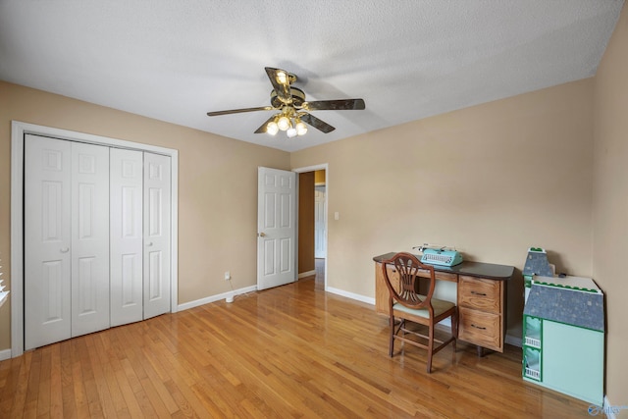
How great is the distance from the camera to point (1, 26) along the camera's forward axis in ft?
5.26

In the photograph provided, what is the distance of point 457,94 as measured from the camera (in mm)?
2494

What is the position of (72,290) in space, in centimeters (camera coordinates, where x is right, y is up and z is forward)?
(-248, -84, 258)

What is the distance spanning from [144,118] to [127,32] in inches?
63.3

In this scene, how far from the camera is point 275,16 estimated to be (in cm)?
150

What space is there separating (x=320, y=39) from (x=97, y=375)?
10.1ft

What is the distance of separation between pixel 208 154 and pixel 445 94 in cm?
307

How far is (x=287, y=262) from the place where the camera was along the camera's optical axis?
452 cm

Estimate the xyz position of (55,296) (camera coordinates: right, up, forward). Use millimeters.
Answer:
(-2562, -865, 2488)

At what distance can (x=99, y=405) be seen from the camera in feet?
5.64

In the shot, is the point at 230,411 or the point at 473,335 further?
the point at 473,335

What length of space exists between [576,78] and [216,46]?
118 inches

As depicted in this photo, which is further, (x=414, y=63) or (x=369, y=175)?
(x=369, y=175)

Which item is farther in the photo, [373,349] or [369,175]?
[369,175]

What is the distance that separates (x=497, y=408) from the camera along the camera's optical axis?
5.56 feet

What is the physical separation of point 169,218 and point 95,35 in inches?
81.5

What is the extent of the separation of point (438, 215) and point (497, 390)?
1.69 m

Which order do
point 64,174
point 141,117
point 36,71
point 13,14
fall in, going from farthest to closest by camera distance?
point 141,117, point 64,174, point 36,71, point 13,14

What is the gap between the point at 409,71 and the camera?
2.08m

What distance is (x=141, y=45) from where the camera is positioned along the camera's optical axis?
1.77 metres

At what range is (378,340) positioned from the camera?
259 cm

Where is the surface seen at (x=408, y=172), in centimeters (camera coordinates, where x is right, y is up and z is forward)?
(122, 48, 324)

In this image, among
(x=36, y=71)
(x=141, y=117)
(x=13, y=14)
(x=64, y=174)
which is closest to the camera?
(x=13, y=14)
